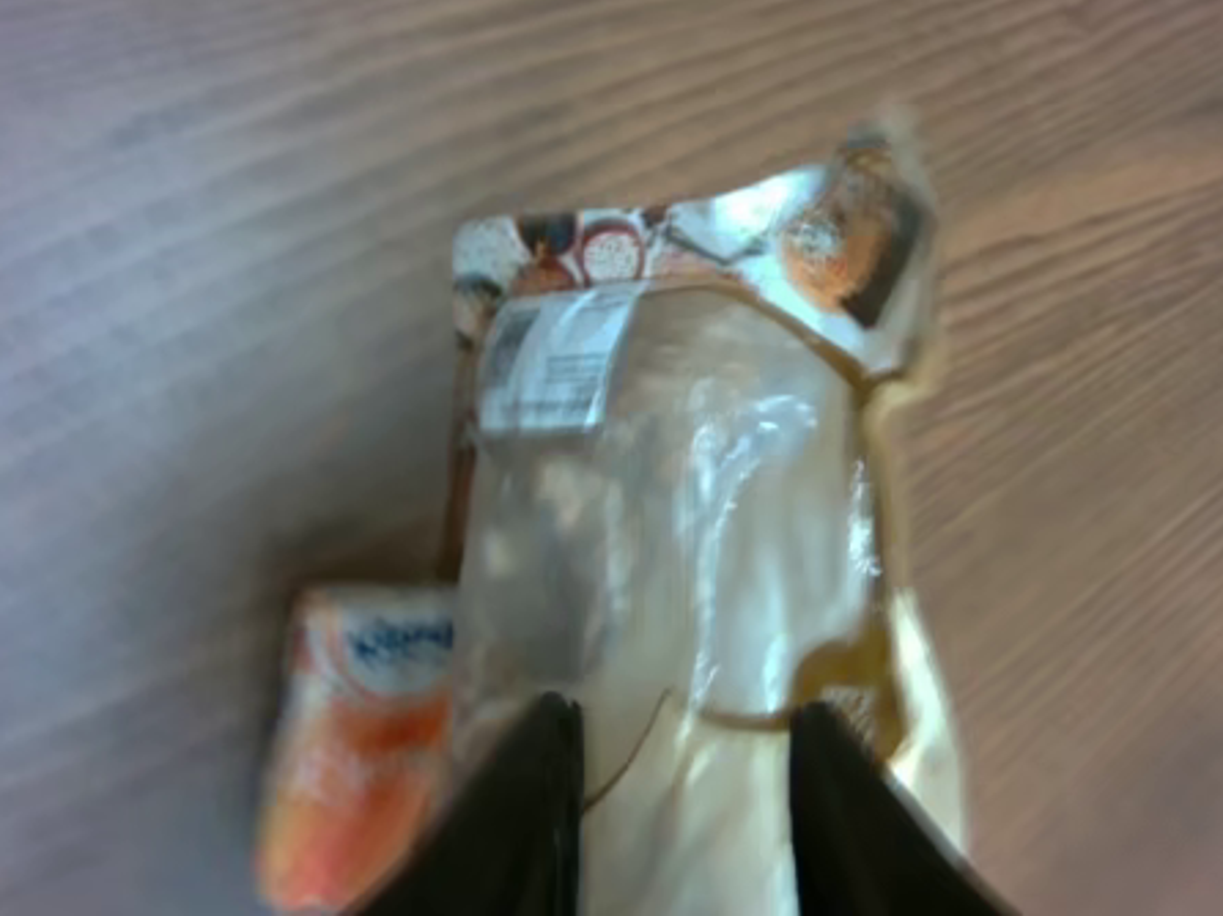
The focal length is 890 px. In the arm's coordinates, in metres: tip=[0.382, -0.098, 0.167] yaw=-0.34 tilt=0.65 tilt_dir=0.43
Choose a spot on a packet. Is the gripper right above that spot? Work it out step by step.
Packet: pixel (360, 766)
Spot straight below the gripper: (409, 547)
Offset right in the picture: about -0.016 m
Offset up in the picture: about -0.050 m
Picture right, in the arm's axes = (cos(yaw), sin(yaw)) = (cos(-0.34), sin(-0.34)) = (0.943, -0.333)
Picture up, in the arm's axes = (-sin(yaw), cos(yaw)) = (0.333, 0.943)
Move = offset right * picture right + offset up * picture up = -0.016 * (0.943, -0.333) + (-0.050) * (0.333, 0.943) = (-0.032, -0.042) m
Target = tip + move = (0.382, -0.098) + (-0.032, -0.042) = (0.350, -0.140) m
Length of the move = sqrt((-0.032)^2 + (-0.042)^2) = 0.053 m
Lined up (within 0.02 m)? 0.053 >= 0.02, so no
